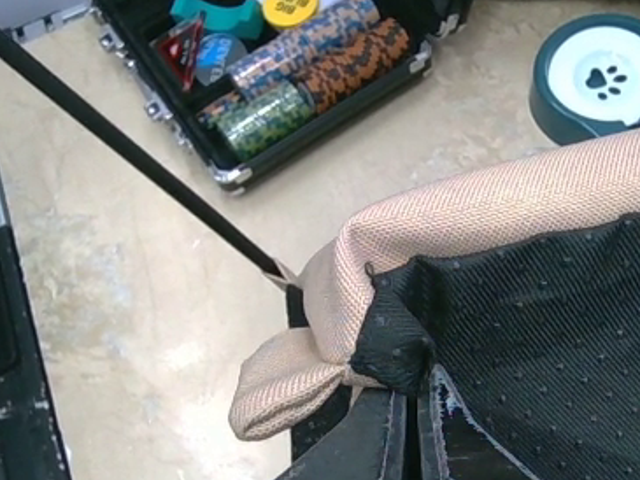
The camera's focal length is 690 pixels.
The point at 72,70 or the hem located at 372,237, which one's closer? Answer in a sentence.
Of the hem located at 372,237 and the point at 72,70, nearest the camera position is the hem located at 372,237.
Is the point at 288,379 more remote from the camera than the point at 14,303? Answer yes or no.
No.
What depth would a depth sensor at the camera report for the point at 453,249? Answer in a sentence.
Seen from the camera, the point at 453,249 lies at a depth of 14 cm.
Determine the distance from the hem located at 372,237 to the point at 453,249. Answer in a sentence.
The 3D distance between the hem located at 372,237 and the point at 453,249 comes to 2 cm.
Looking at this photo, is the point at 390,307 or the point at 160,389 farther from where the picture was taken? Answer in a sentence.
Of the two, the point at 390,307 and the point at 160,389, the farther is the point at 160,389.
